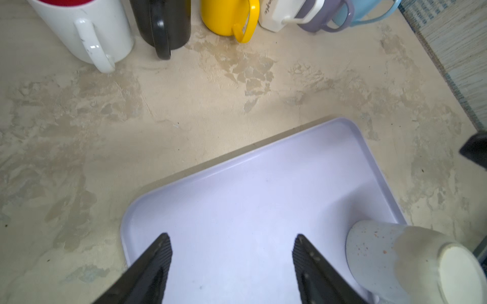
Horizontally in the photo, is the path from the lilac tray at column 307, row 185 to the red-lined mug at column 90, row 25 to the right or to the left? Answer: Left.
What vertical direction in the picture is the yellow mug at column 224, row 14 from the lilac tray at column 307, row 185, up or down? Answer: Up.
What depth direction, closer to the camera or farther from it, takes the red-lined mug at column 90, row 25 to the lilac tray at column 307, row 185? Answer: Farther.
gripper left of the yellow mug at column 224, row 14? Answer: No.
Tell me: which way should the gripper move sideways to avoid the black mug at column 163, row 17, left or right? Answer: Right.
